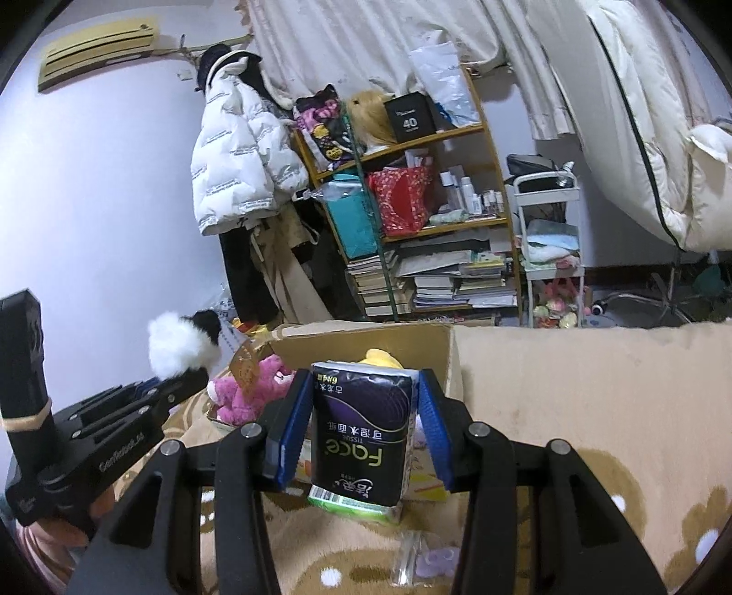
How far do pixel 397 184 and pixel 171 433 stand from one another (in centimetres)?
98.2

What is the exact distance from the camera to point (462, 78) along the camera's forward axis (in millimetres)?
645

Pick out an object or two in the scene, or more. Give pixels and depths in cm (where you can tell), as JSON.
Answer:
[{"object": "plush", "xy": [180, 340], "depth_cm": 15.9}, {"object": "black tissue pack", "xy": [361, 435], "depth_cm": 10.7}, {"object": "clear bag", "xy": [426, 562]}, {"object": "green packet", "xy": [347, 503]}]

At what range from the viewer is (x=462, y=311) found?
1096 mm

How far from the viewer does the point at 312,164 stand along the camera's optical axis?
100.5 centimetres

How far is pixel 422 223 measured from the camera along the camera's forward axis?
994 mm

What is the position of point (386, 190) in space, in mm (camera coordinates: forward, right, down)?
(952, 77, -407)

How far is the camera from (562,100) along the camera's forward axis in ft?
1.827

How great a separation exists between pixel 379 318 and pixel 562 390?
1.005 metres

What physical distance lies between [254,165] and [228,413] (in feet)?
2.805

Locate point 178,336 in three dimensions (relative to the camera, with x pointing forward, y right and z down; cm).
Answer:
(16.0, -12.5, 2.2)

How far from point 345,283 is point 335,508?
1123 mm

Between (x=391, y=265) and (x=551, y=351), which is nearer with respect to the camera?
(x=551, y=351)

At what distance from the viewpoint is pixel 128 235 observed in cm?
89.7

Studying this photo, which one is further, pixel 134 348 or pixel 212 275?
pixel 212 275

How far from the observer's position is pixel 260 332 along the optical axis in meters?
1.231

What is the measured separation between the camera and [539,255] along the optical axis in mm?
703

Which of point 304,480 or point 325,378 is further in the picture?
point 304,480
